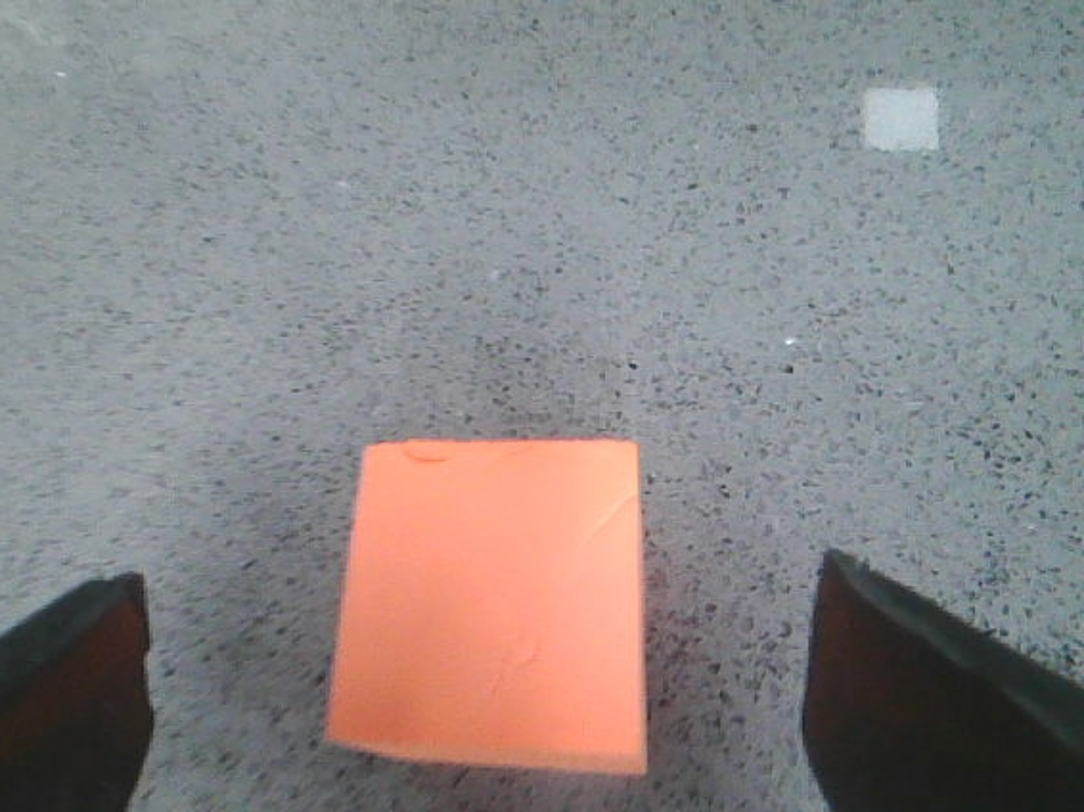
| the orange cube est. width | 0.06 m |
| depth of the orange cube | 0.18 m |
